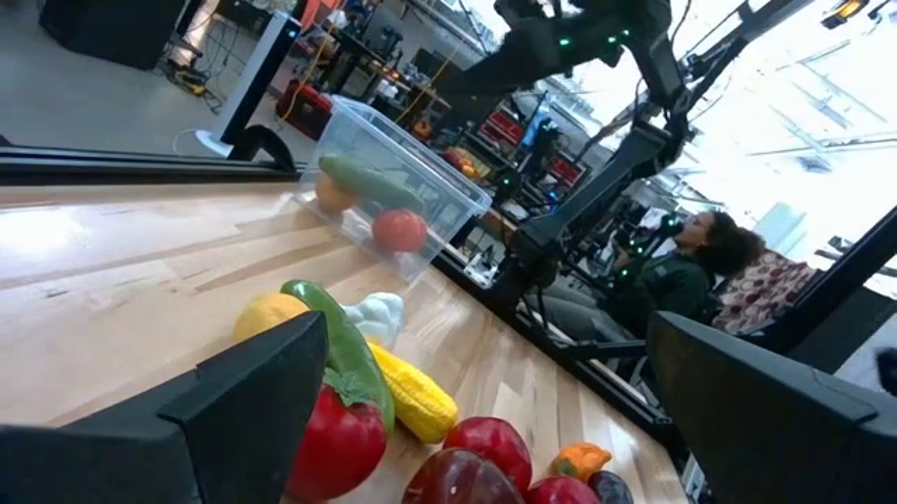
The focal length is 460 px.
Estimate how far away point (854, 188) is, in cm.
384.3
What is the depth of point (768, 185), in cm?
438.7
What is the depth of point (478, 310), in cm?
73.9
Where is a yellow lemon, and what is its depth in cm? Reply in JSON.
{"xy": [272, 308], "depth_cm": 31.3}
